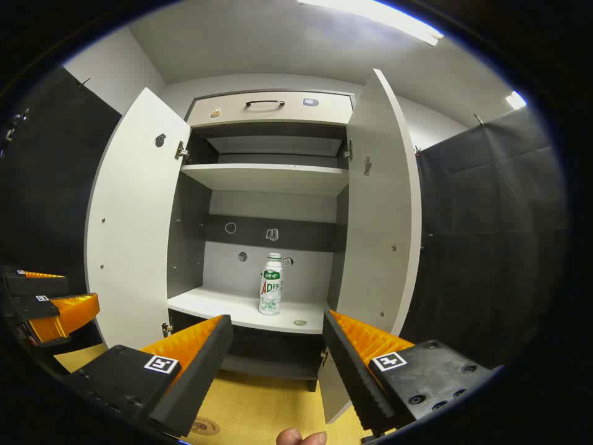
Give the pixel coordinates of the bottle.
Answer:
(270, 284)

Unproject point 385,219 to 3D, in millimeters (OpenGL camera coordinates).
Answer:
(122, 5, -253)

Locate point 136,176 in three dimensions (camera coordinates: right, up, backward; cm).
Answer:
(-31.1, 10.8, -28.5)

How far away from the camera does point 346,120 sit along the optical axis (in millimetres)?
467

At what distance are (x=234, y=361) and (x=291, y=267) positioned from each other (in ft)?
1.514

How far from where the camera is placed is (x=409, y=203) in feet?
0.626

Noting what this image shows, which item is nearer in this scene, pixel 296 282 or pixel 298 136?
pixel 298 136

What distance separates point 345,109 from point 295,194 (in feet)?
1.331

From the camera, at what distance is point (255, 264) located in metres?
0.728

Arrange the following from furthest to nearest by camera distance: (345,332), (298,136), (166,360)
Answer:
(298,136) > (345,332) > (166,360)

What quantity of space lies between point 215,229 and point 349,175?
1.813ft

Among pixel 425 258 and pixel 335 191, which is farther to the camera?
pixel 425 258

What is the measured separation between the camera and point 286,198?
29.88 inches

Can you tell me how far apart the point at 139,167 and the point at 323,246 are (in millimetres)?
656

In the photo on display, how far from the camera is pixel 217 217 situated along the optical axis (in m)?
0.743

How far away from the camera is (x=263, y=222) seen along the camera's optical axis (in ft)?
2.458

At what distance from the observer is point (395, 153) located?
8.68 inches

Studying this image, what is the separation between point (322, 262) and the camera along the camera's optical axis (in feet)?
2.414
